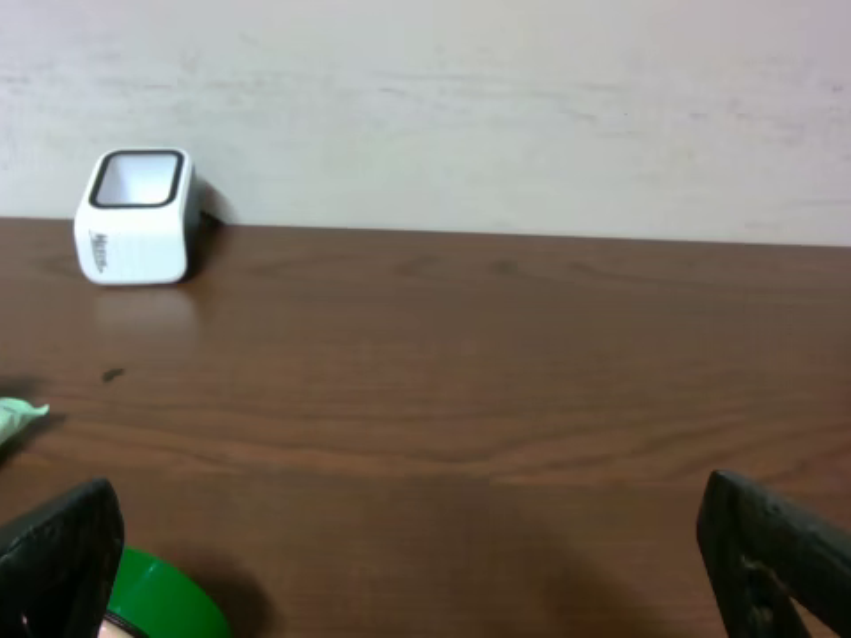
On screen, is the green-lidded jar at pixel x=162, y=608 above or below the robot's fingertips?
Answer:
below
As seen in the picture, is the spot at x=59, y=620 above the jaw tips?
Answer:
no
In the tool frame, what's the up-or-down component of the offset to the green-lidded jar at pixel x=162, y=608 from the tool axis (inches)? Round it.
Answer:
down 4
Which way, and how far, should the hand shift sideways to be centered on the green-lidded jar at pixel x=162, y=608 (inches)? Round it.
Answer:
left 3
